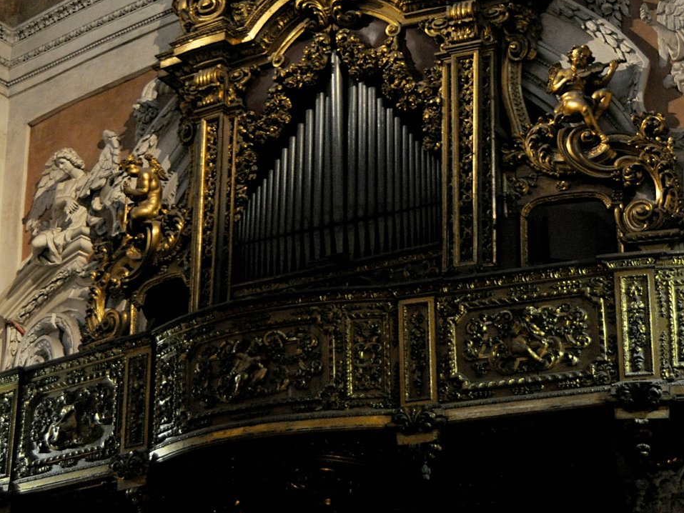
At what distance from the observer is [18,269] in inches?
647

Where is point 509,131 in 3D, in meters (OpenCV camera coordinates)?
(1.31, -0.97, 13.52)

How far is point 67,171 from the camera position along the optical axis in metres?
16.4

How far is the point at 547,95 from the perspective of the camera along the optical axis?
45.3ft

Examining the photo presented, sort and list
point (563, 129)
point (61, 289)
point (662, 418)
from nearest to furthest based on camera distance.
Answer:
point (662, 418)
point (563, 129)
point (61, 289)

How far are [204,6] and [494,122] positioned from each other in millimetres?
3134

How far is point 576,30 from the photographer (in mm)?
13906

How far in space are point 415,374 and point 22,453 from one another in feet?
11.5

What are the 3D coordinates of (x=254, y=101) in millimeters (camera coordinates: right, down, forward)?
(-747, -1331, 14842)

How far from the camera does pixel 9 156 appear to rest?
17.2 metres

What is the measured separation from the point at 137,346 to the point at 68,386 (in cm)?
76

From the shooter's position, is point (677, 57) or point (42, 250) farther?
point (42, 250)

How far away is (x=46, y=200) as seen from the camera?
16501mm

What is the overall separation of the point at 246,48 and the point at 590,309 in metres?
4.72

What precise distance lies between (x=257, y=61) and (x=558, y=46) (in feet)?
8.65

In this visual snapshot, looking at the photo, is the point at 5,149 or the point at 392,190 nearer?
the point at 392,190

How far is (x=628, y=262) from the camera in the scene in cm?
1145

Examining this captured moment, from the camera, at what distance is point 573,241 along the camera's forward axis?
42.3 ft

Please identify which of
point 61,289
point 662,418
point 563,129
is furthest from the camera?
point 61,289

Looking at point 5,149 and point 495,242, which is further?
point 5,149

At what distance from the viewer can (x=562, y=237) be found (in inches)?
509

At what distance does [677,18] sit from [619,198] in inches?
68.6

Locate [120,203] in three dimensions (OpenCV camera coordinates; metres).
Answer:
(-2.00, -0.47, 15.66)
